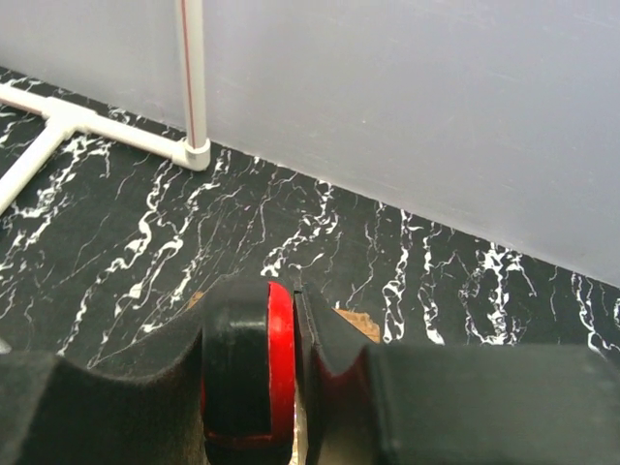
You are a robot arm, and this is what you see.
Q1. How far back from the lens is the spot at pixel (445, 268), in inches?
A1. 23.0 inches from the camera.

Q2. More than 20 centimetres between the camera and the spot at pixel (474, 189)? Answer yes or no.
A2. yes

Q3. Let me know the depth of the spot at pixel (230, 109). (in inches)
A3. Roughly 22.4 inches from the viewpoint.

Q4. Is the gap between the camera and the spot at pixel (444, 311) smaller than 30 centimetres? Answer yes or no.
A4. no

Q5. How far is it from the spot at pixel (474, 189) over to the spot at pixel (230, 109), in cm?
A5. About 34.3 centimetres.

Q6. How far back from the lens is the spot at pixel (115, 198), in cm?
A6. I'd say 53.7 centimetres.

